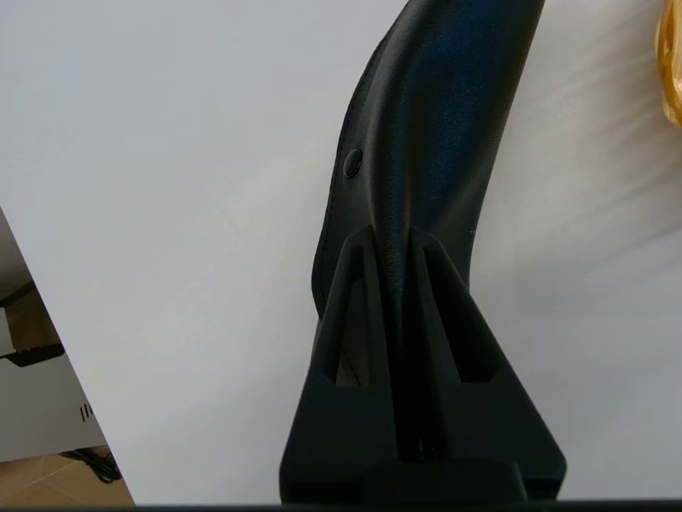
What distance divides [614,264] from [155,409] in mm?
279

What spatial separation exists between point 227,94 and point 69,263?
0.157m

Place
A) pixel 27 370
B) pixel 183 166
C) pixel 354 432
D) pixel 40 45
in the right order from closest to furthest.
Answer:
pixel 354 432, pixel 183 166, pixel 40 45, pixel 27 370

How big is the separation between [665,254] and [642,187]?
0.110 ft

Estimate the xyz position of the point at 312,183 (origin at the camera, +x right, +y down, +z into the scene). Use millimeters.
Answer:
(-16, -40, 256)

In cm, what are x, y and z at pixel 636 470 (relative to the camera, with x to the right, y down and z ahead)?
(14.5, 10.5, 21.5)

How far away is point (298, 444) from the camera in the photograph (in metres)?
0.064

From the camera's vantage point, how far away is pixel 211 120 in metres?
0.274

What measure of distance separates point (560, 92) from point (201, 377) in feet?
0.836

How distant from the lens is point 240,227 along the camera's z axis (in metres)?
0.271

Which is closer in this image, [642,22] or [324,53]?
[642,22]

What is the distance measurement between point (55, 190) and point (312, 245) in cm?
18.4

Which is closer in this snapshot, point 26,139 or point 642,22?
point 642,22

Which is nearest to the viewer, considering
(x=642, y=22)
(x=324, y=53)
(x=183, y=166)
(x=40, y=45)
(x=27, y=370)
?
(x=642, y=22)

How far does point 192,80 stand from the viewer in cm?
27.6

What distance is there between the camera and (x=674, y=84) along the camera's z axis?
6.51 inches

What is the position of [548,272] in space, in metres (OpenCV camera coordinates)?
(0.103, 0.008, 0.223)

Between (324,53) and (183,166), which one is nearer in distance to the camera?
(324,53)

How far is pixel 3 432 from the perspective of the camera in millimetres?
949

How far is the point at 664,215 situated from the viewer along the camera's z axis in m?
0.207

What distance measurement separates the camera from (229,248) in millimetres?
274

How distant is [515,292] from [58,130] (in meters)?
0.302

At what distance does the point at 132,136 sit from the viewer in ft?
0.952
